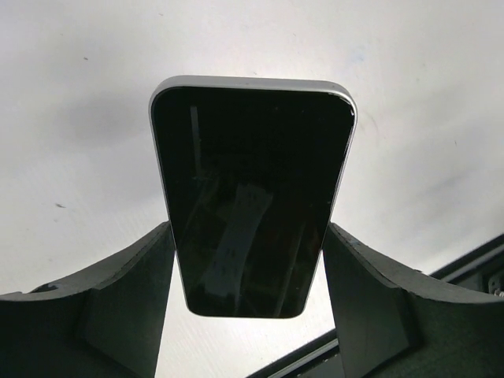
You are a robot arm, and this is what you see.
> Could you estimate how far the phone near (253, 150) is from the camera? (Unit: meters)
0.111 meters.
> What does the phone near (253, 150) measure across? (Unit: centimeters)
6.8 centimeters.
